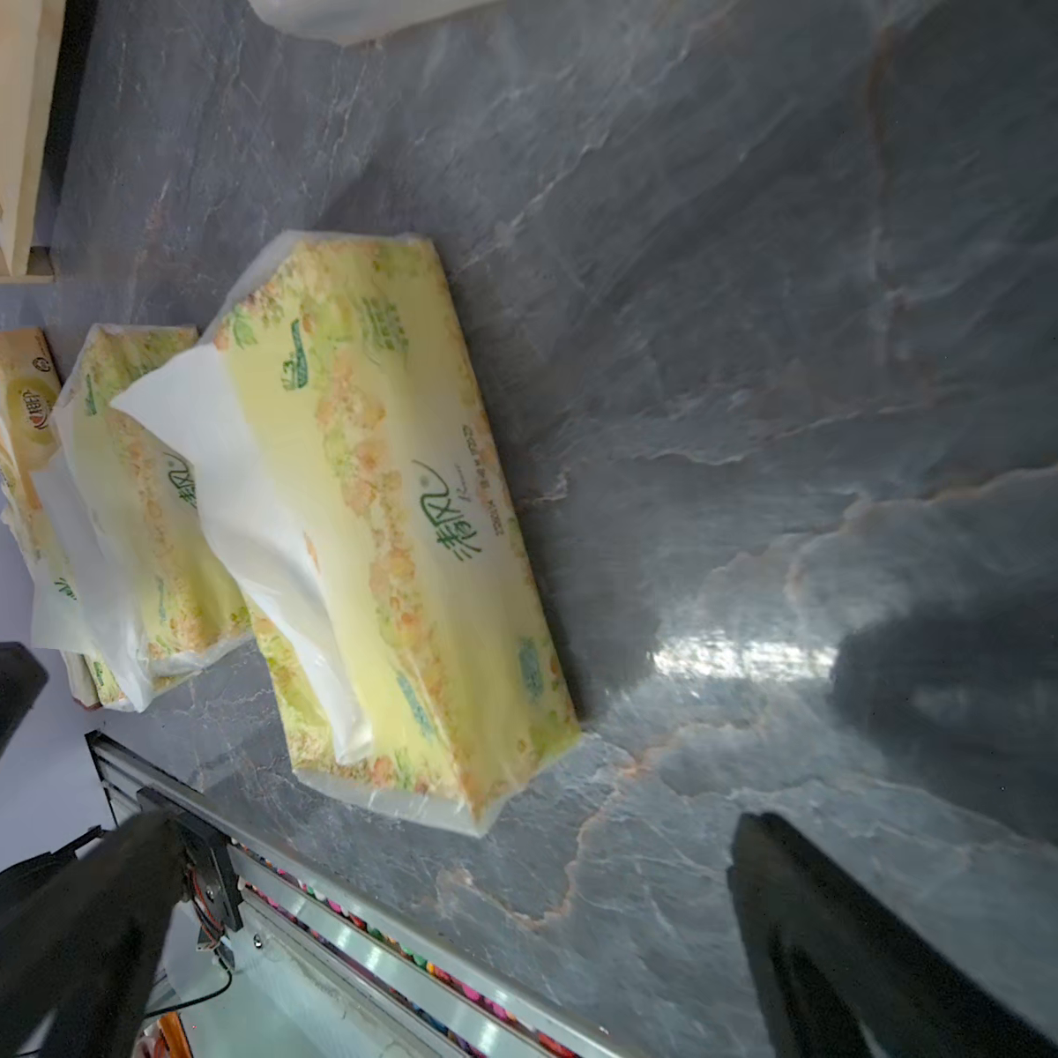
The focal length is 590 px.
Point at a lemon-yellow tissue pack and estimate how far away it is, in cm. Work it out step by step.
Location: (323, 409)
Edges: (246, 271), (506, 798)
Size in pixels = sqrt((506 - 246)^2 + (798 - 271)^2) = 588 px
True size: about 12.3 cm
Distance = focal length * true size / size in pixels = 590 * 12.3 / 588 = 12.3 cm
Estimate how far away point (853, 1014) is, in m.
0.067
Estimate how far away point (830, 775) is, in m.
0.111
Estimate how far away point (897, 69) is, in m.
0.082
